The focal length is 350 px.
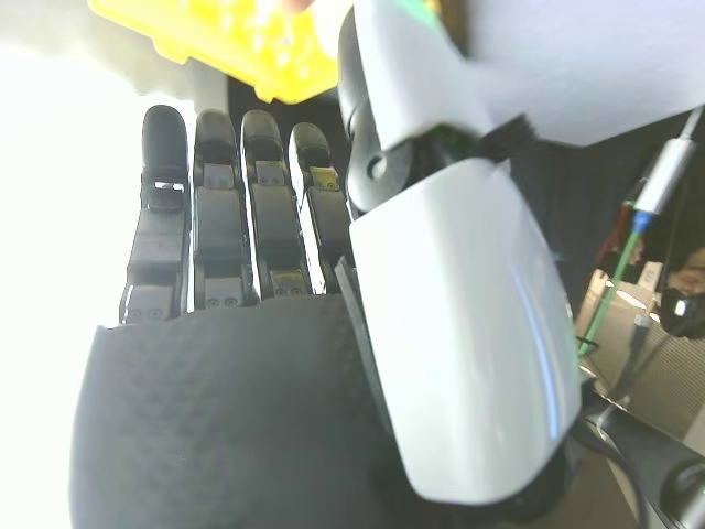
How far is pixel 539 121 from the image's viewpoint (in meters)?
0.491

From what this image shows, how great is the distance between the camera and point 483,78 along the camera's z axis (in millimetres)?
372

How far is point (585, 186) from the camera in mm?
746

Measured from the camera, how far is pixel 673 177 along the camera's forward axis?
35.7 cm

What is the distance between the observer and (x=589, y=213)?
761mm
